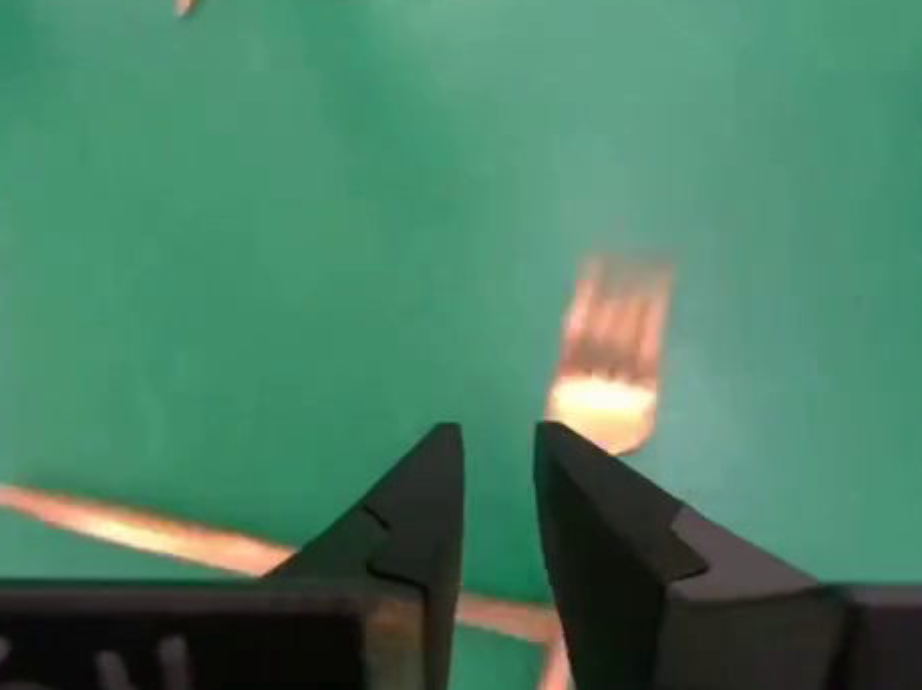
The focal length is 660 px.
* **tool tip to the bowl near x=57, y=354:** Not found.
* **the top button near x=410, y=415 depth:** Not in this picture.
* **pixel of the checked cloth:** Checked cloth not found.
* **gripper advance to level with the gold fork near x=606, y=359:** 5.3 cm.
